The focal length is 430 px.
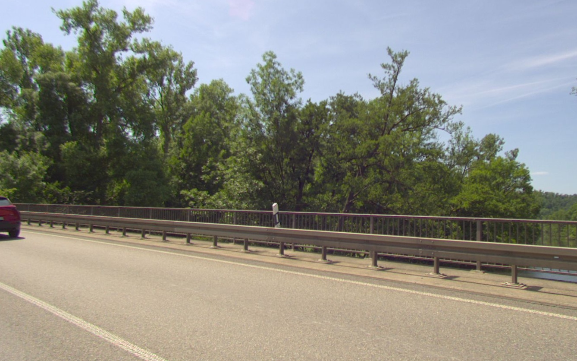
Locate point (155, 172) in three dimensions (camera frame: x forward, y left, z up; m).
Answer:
(58.64, 17.46, 1.08)

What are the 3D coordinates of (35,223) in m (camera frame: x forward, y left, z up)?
(14.80, 8.31, -1.37)

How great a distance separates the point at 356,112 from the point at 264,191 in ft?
30.4

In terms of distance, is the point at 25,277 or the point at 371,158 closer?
the point at 25,277

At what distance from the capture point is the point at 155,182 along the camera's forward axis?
60.4 m

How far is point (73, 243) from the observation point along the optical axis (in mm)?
14690

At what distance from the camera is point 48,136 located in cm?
5792

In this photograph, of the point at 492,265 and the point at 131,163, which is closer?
the point at 492,265

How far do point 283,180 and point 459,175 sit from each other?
33557 mm

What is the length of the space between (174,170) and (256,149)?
43.8 metres

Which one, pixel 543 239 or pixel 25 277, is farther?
pixel 25 277

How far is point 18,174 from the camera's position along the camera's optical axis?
4699cm

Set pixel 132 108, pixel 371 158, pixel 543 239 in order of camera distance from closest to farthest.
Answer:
pixel 543 239
pixel 371 158
pixel 132 108

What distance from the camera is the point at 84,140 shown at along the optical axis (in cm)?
6330

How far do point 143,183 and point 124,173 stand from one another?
2619 millimetres

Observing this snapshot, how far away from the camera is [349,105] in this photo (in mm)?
34966

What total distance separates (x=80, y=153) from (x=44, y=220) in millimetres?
40299

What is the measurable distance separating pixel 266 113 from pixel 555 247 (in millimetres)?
24359

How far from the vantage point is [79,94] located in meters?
59.6

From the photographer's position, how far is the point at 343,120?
2864 centimetres

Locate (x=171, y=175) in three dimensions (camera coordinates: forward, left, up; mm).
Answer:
(70601, 18594, 815)

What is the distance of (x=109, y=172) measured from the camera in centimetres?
5725

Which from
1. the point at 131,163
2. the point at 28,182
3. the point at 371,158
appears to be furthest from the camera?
the point at 131,163
